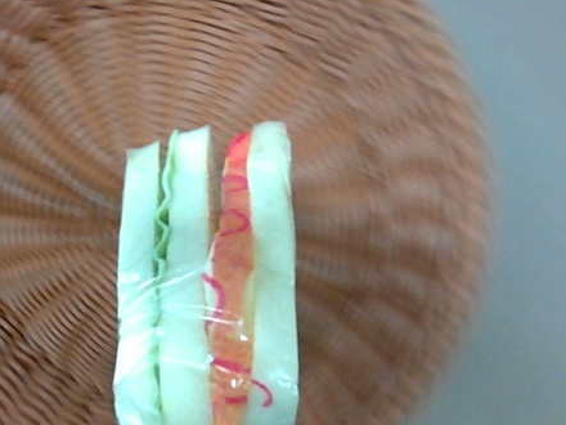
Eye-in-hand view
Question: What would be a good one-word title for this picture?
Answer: Sandwich

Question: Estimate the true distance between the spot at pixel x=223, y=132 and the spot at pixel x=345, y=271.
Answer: Around 0.096 m, point to point.

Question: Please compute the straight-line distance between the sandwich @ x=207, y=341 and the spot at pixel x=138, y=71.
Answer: Best guess: 0.184 m.

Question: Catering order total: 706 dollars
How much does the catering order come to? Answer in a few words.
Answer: 706 dollars

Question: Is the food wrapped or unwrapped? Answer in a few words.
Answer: Wrapped in clear plastic

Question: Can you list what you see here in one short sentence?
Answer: A plastic-wrapped sandwich and a round brown wicker basket or tray on a grey surface.

